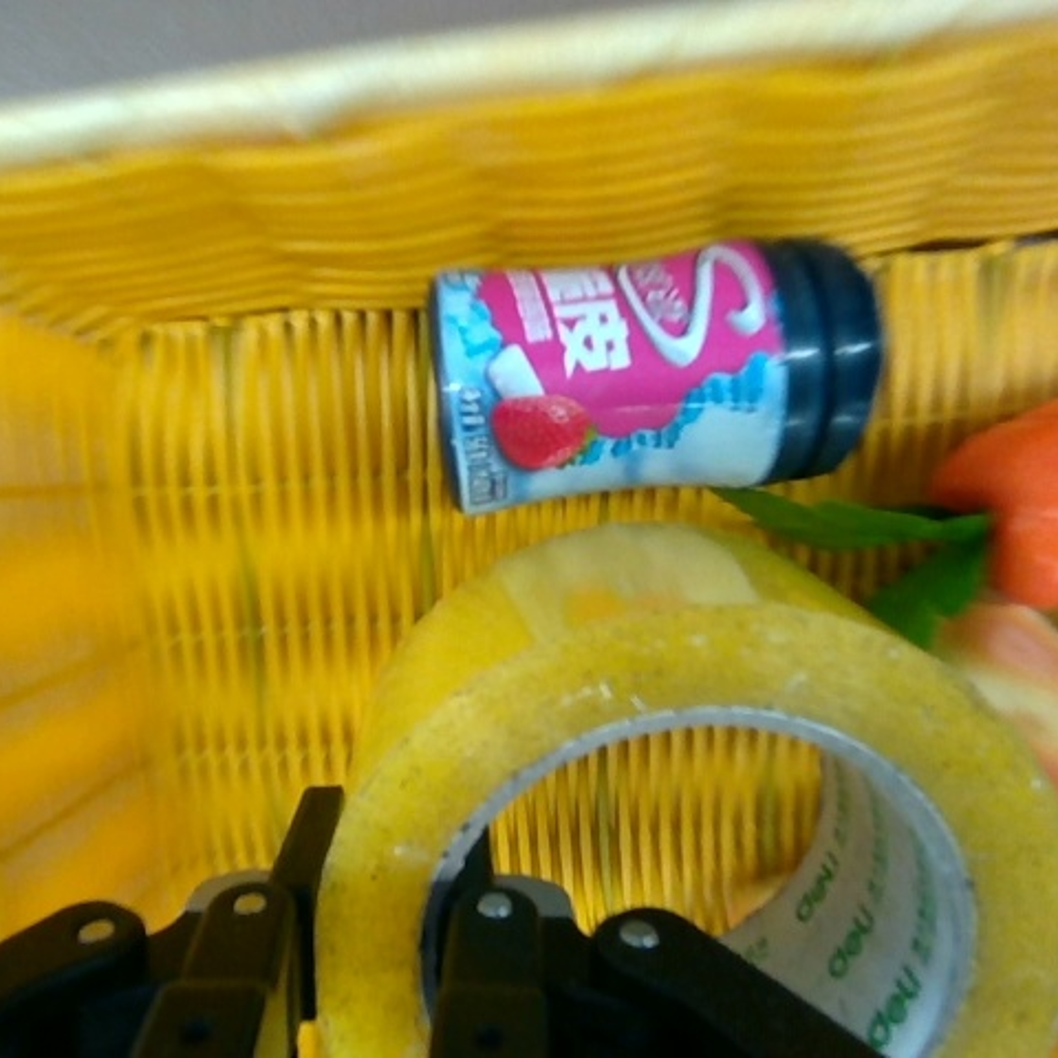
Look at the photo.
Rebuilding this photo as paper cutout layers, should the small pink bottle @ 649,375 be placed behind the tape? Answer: no
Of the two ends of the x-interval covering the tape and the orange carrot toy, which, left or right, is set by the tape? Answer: left
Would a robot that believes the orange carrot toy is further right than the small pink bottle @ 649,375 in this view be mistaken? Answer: no
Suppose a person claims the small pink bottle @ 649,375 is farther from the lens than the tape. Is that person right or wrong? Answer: wrong
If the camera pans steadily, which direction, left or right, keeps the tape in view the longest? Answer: right
